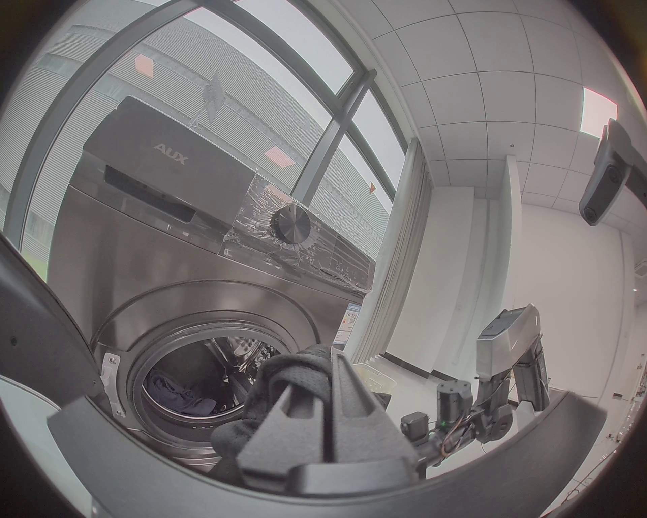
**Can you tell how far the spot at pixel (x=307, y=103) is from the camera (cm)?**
about 103.6 cm

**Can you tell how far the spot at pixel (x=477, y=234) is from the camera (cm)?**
about 209.1 cm

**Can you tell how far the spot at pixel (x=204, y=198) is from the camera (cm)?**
about 17.1 cm

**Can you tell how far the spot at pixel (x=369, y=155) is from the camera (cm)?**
about 149.7 cm

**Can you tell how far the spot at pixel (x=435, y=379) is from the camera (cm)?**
about 178.0 cm

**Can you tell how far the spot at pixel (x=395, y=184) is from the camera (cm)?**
about 195.9 cm

